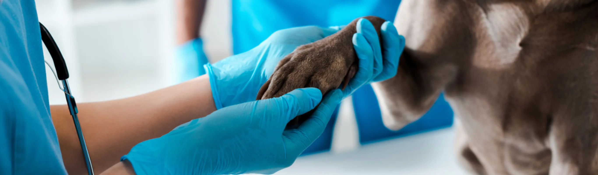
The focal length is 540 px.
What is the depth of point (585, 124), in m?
0.503
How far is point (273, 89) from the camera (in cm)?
47.1
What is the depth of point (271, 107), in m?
0.452
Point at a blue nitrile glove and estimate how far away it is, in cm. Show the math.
Location: (283, 42)
Edges: (211, 76), (403, 42)
Size in pixels = sqrt((403 - 211)**2 + (76 - 42)**2) = 195 px
Real size ~ 20.0 cm
Distance = focal length * real size / size in pixels = 540 * 20.0 / 195 = 55.4 cm
